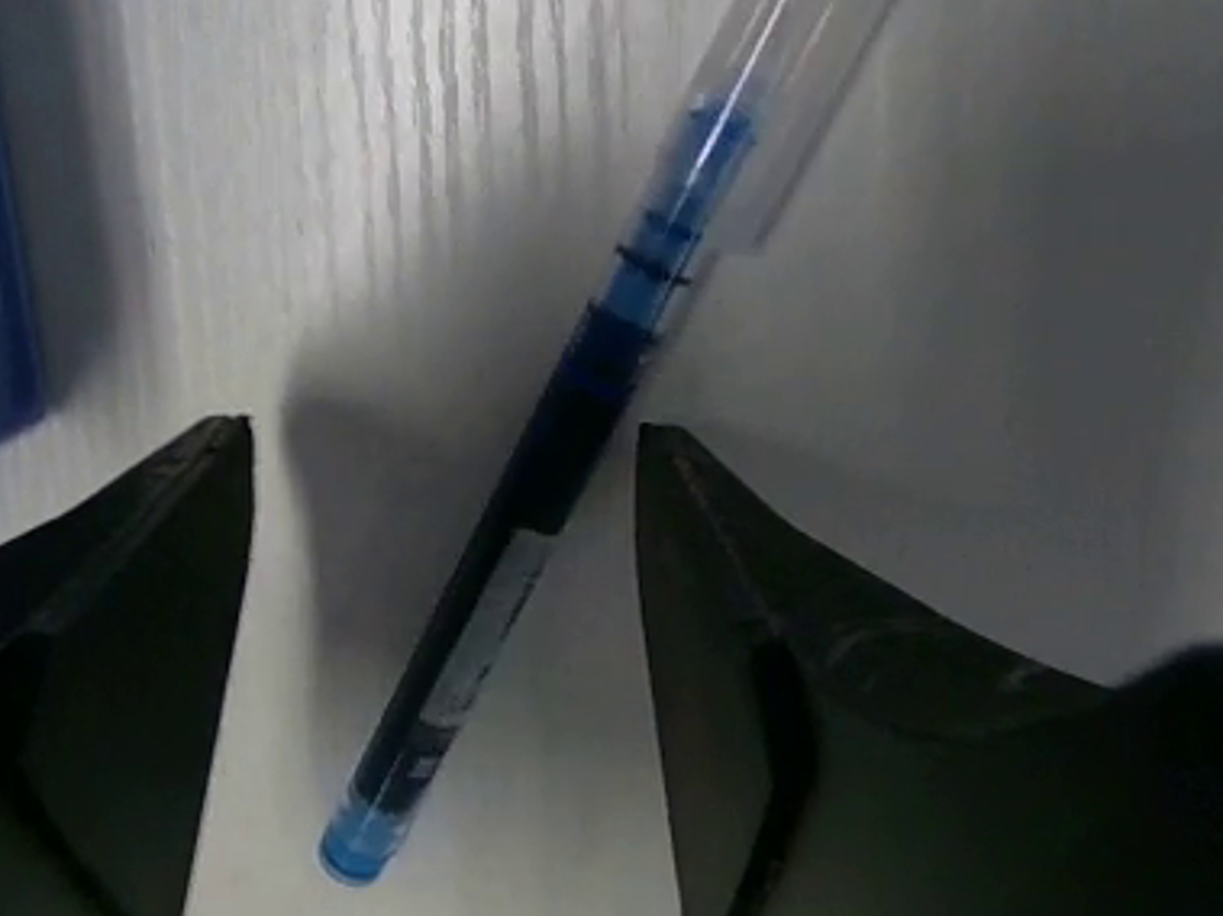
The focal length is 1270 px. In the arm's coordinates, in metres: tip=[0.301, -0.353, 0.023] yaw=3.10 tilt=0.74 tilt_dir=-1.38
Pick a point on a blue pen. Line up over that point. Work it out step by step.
Blue pen: at (569, 420)
Where the gripper would land: (461, 431)
Gap right in the picture ≈ 0.014 m
Gap up in the picture ≈ 0.003 m
Picture right, in the arm's axes = (cos(yaw), sin(yaw)) = (cos(3.10), sin(3.10)) = (-0.999, 0.042)
Picture up, in the arm's axes = (-sin(yaw), cos(yaw)) = (-0.042, -0.999)
Move = gap right × picture right + gap up × picture up = 0.014 × (-0.999, 0.042) + 0.003 × (-0.042, -0.999) = (-0.014, -0.002) m
Goal = tip + move = (0.301, -0.353) + (-0.014, -0.002) = (0.287, -0.355) m
Length of the move = √((-0.014)² + (-0.002)²) = 0.014 m
Lined up to begin with (within 0.02 m)? 0.014 < 0.02, so yes
